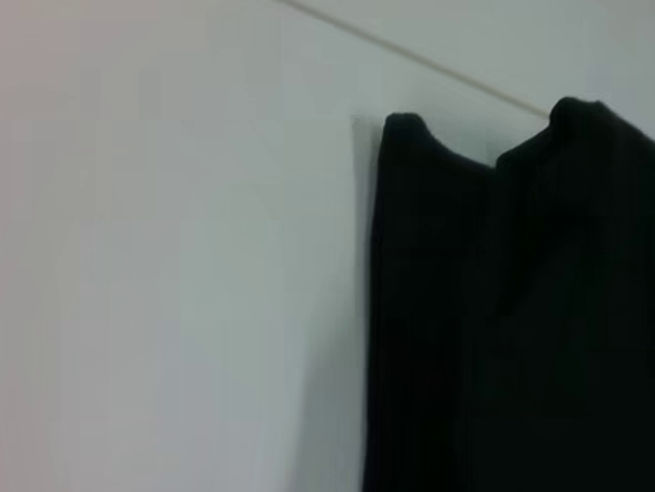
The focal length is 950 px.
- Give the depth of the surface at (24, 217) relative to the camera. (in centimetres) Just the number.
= 22.1
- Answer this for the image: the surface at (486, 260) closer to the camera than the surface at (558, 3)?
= Yes.
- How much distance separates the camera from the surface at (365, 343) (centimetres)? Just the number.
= 24.5
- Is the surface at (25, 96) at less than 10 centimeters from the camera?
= No.
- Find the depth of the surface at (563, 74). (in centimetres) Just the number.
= 36.9
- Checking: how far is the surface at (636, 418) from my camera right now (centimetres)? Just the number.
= 26.1
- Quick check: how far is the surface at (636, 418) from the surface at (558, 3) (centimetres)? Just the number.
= 20.3
